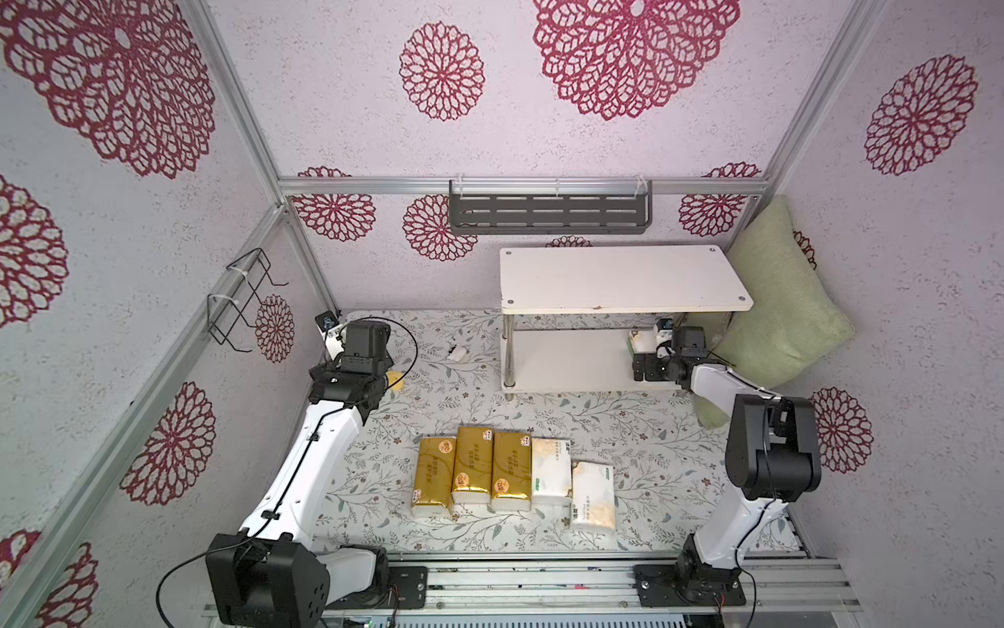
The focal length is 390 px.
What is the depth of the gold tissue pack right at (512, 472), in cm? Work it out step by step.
Actual size ~ 8.2 cm
Edge pixels: (493, 471), (531, 472)
Size in the image = sqrt((531 - 493)**2 + (472 - 471)**2) = 38 px
Distance from the camera = focal length * actual size / size in the image = 390 * 8.2 / 38 = 84.2 cm
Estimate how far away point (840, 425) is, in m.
0.783
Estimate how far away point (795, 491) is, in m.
0.512
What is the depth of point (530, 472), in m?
0.852
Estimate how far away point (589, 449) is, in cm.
94.6
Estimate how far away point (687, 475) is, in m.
0.903
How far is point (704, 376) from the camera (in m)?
0.687
